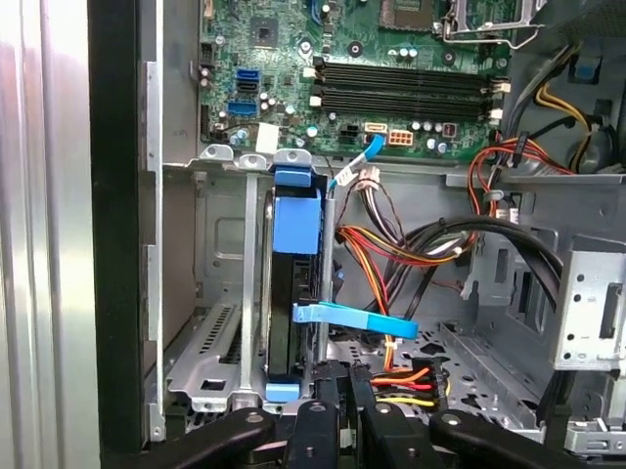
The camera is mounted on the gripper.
Need depth of the surface at (514, 425) from the camera.
Answer: 0.210 m.
What depth would a depth sensor at the camera report for the disk located at (294, 294)?
Answer: 0.190 m.
What's the depth of the surface at (443, 95) in this frame?
Answer: 0.309 m.
Using depth, how far is the disk located at (294, 294) from the surface at (32, 113)?
Answer: 0.290 m.
checking depth order, the surface at (561, 437) or the surface at (351, 50) nearer the camera?
Answer: The surface at (561, 437).
How much distance separates the camera from the surface at (32, 113)?
Answer: 0.318 m.
